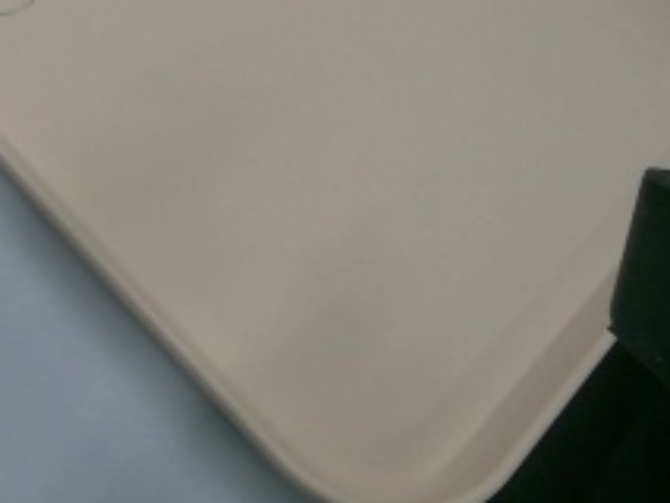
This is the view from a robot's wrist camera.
The 3D distance between pixel (338, 347) and pixel (14, 234) comes to 9.5 cm.
Seen from the camera, pixel (253, 221) lies at a depth of 19.7 cm.
The distance between the camera and pixel (369, 193) comes out to 20.9 cm.
Between pixel (372, 425) and pixel (618, 202), the one more in the foreground is pixel (372, 425).
Seen from the camera, pixel (338, 347) lies at a depth of 18.3 cm.
The camera is separated from pixel (256, 454) by 16.6 cm.
